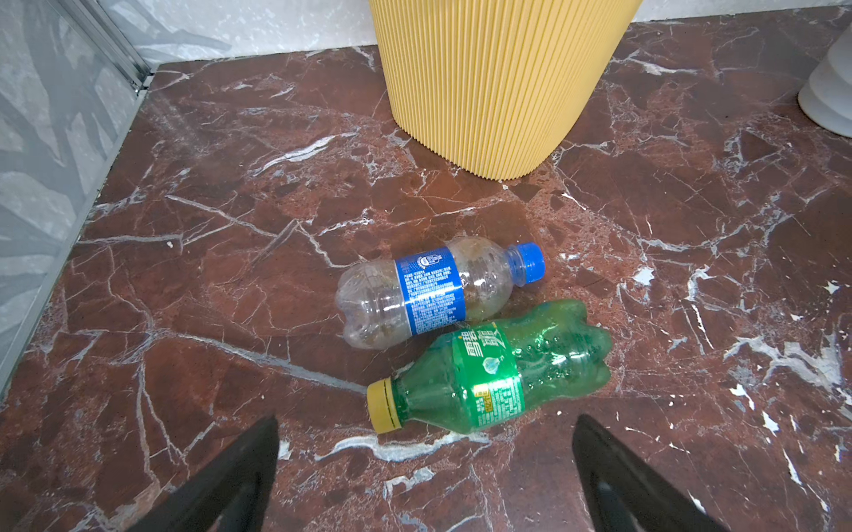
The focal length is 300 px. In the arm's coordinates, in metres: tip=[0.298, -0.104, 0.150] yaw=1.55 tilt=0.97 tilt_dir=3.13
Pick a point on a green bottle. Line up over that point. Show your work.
Green bottle: at (498, 368)
Going straight down, the gripper lands at: (425, 438)
Gap right in the image ≈ 0.045 m
Gap up in the image ≈ 0.034 m
Image right, in the arm's axes = (cos(yaw), sin(yaw)) = (cos(1.55), sin(1.55)) = (0.021, 1.000)
Image up, in the arm's axes = (-sin(yaw), cos(yaw)) = (-1.000, 0.021)
Move = gap right × image right + gap up × image up = 0.045 × (0.021, 1.000) + 0.034 × (-1.000, 0.021) = (-0.033, 0.046) m
Target = tip + move = (0.298, -0.104) + (-0.033, 0.046) = (0.265, -0.058) m
Length of the move = √((-0.033)² + 0.046²) = 0.057 m
Already lined up (within 0.02 m)? 0.057 ≥ 0.02, so no
